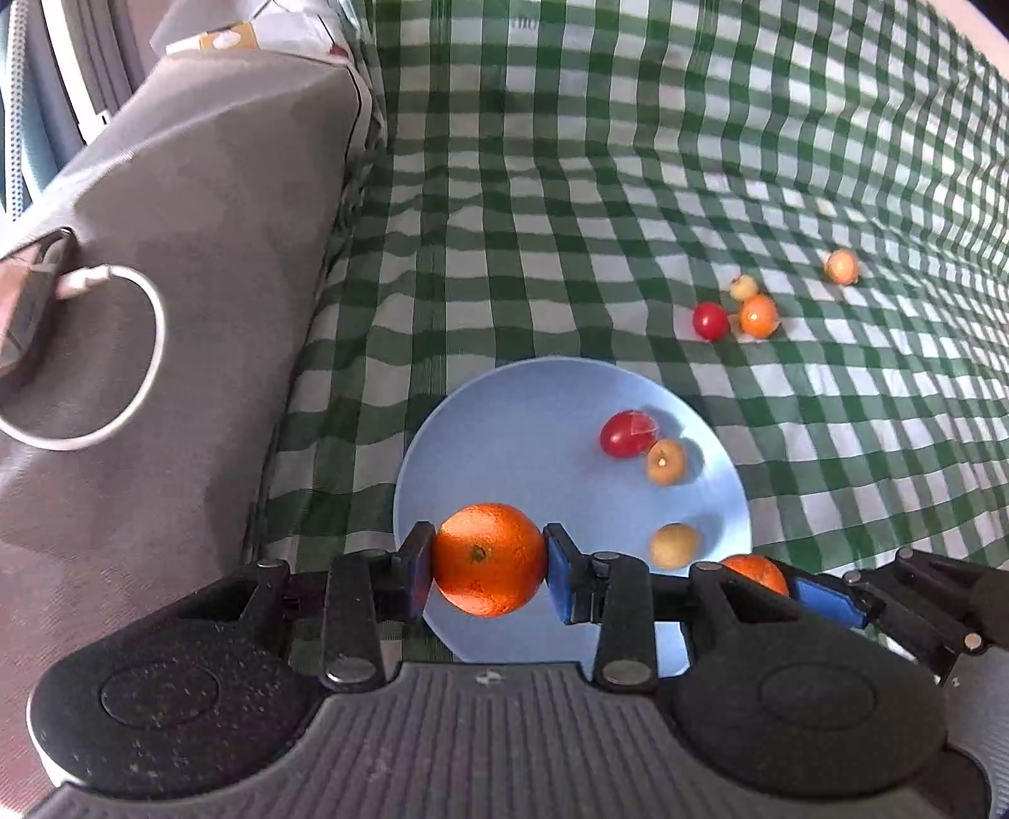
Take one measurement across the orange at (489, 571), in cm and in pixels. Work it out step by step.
True span ≈ 3.4 cm
Edge pixels: (489, 503), (489, 617)
Apparent span = 617 - 503 = 114 px
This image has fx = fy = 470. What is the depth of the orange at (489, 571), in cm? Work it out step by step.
Distance = focal length · true span / apparent span = 470 · 3.4 / 114 = 14.0 cm
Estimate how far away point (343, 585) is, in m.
0.08
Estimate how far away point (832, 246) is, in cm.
42.4
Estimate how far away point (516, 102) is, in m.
0.42
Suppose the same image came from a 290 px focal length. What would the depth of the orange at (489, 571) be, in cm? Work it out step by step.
Distance = focal length · true span / apparent span = 290 · 3.4 / 114 = 8.6 cm
